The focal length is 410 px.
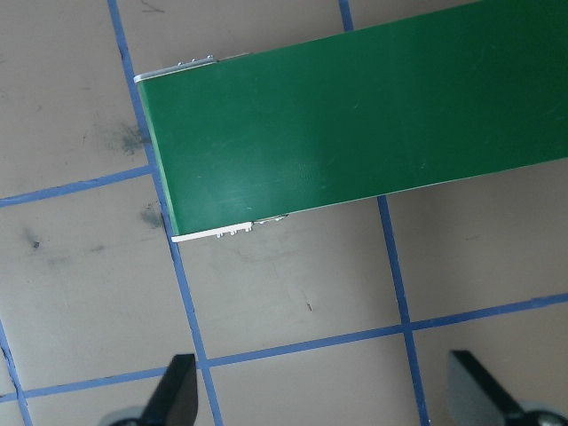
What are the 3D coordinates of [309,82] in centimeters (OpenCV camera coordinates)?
(1.8, -11.6, 37.2)

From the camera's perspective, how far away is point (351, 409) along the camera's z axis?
483 millimetres

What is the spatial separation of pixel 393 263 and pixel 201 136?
0.248m

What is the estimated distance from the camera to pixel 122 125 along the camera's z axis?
1.510ft

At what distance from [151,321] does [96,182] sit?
0.573ft

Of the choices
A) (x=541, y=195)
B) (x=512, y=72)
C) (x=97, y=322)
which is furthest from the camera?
(x=97, y=322)

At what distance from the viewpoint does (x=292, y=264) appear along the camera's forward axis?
46.6 cm

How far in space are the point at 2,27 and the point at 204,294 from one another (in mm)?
378

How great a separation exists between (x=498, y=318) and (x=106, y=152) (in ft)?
1.572

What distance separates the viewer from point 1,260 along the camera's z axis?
19.28 inches

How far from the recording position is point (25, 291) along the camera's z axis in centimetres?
49.3

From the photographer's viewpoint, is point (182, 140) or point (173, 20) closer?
point (182, 140)

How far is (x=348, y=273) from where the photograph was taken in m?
0.463

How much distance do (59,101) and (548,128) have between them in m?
0.501

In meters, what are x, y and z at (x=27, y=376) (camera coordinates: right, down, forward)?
(-0.324, 0.207, 0.506)

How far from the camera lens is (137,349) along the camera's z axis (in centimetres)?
49.2

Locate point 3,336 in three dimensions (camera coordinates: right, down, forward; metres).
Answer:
(-0.352, 0.156, 0.502)

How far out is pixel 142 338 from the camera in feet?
1.607

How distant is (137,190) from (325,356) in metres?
0.289

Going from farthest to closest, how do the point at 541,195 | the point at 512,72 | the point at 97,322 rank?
the point at 97,322 → the point at 541,195 → the point at 512,72

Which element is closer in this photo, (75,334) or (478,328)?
(478,328)

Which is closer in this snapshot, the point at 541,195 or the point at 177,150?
the point at 177,150

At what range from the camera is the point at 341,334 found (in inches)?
18.59
